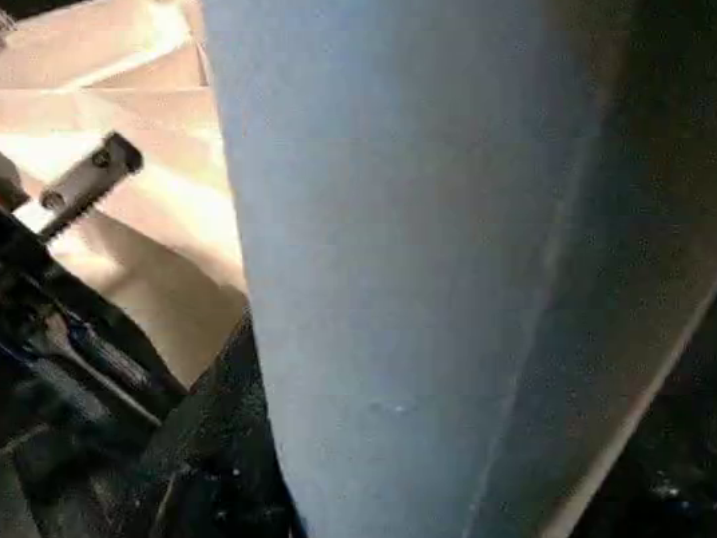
[INFO] Euclidean distance the point at x=83, y=473 to the point at x=10, y=450 (m): 0.04
[INFO] depth to the point at x=634, y=489 (m): 0.07
[INFO] the point at x=10, y=450 depth (from camera) (m): 0.23
[INFO] depth reading for the point at x=88, y=534 (m): 0.20
